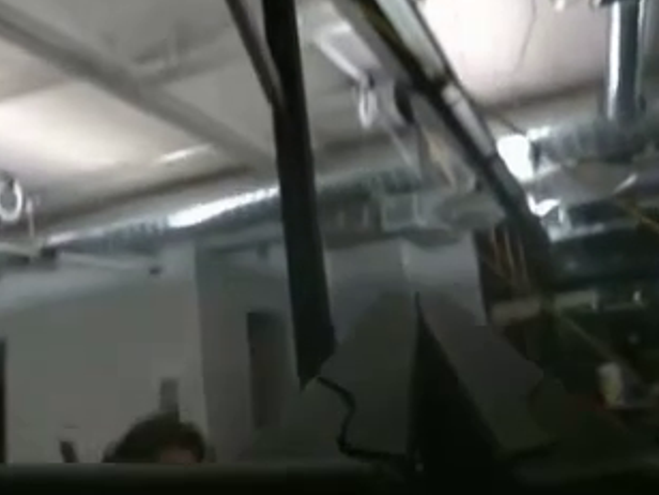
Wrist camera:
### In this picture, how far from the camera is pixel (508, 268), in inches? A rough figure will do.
197 inches

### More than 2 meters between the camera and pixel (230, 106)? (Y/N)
Y

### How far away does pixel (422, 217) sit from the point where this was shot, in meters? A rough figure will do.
5.24 meters

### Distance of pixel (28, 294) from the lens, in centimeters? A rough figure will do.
529 centimeters

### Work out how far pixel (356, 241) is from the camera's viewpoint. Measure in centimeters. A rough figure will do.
519 centimeters

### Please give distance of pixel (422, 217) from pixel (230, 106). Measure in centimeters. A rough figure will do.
178 centimeters

